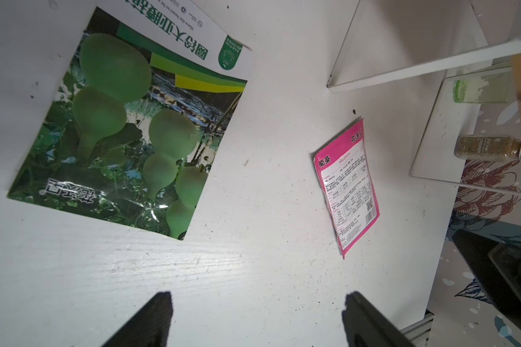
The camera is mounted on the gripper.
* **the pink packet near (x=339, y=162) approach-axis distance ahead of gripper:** 212 mm.
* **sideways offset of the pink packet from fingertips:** Right by 115 mm.
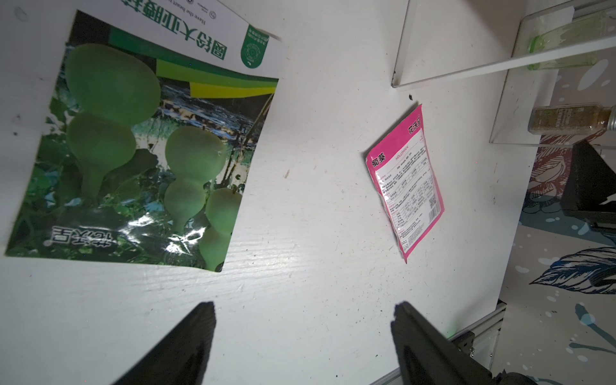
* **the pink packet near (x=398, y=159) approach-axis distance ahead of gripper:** 190 mm.
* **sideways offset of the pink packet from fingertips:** Right by 116 mm.
